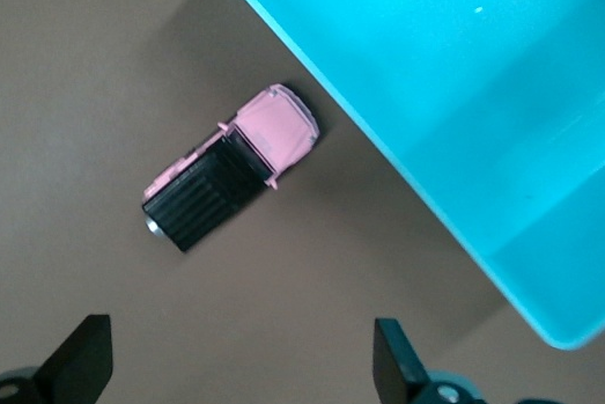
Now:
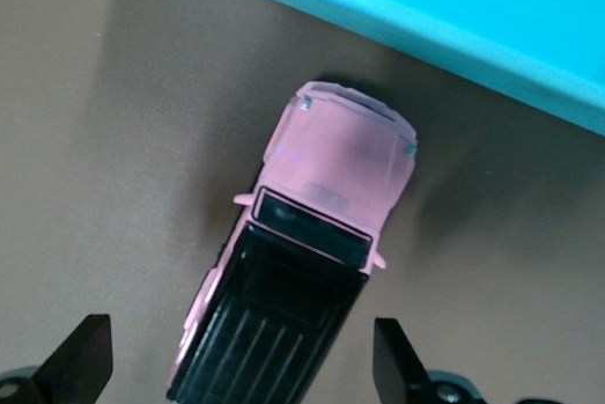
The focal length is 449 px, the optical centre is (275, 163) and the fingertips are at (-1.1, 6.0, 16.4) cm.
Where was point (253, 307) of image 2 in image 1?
[208, 177]
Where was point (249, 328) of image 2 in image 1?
[201, 186]
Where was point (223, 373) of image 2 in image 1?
[177, 205]
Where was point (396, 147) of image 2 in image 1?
[305, 135]
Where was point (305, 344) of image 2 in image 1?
[224, 205]
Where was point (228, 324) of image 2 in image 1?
[191, 180]
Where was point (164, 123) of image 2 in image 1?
[190, 69]
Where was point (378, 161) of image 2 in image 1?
[294, 138]
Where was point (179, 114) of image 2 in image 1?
[201, 68]
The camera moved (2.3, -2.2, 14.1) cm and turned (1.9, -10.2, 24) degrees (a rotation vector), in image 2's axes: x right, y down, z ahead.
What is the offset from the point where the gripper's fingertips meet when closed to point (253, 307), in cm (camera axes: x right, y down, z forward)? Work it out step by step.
Match in image 1: (208, 177)
Lens distortion: small
Corrected for the turn = (208, 177) rotated by (-1.9, 10.2, -24) degrees = (301, 201)
Disparity in y = 201 - 307 = -106 px
Pixels from centre = 201 - 163 = 38 px
Depth = (focal length · move down - pixels from centre · move ahead) / disparity = (449 · (-2.2) - 38 · 14.1) / (-106) = (-987.8 - 535.8) / (-106) = -1523.6 / (-106) = 14.4 cm
Right of the camera = (x - centre x) · depth / focal length = (253 - 275) · 14.4 / 449 = -0.7 cm
Down from the camera = (y - centre y) · depth / focal length = (307 - 163) · 14.4 / 449 = 4.6 cm
From the fingertips = (right, down, depth) - fingertips = (-0.7, 4.6, 14.4) - (-1.1, 6.0, 16.4) = (0.4, -1.4, -2.0) cm
Between the fingers? maybe
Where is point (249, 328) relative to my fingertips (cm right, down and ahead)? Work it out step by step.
Match in image 1: (201, 186)
Lens distortion: small
Corrected for the turn = (201, 186) rotated by (-1.9, 10.2, -24) degrees = (298, 212)
Disparity in y = 212 - 328 = -116 px
Pixels from centre = 212 - 163 = 49 px
Depth = (focal length · move down - pixels from centre · move ahead) / disparity = (449 · (-2.2) - 49 · 14.1) / (-116) = (-987.8 - 690.9) / (-116) = -1678.7 / (-116) = 14.5 cm
Right of the camera = (x - centre x) · depth / focal length = (249 - 275) · 14.5 / 449 = -0.8 cm
Down from the camera = (y - centre y) · depth / focal length = (328 - 163) · 14.5 / 449 = 5.3 cm
From the fingertips = (right, down, depth) - fingertips = (-0.8, 5.3, 14.5) - (-1.1, 6.0, 16.4) = (0.3, -0.7, -1.9) cm
Between the fingers? yes
